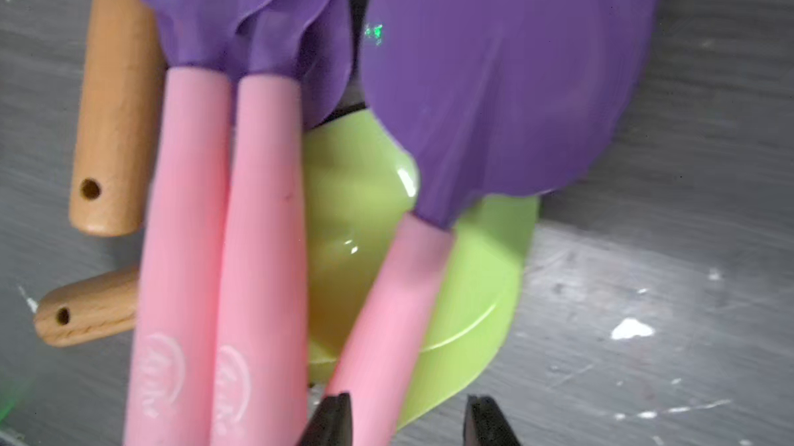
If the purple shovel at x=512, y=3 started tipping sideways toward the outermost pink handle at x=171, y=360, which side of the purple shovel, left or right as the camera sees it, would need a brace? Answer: left
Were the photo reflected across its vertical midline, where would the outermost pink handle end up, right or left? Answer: right
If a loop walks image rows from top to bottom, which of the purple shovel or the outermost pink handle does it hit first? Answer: the purple shovel
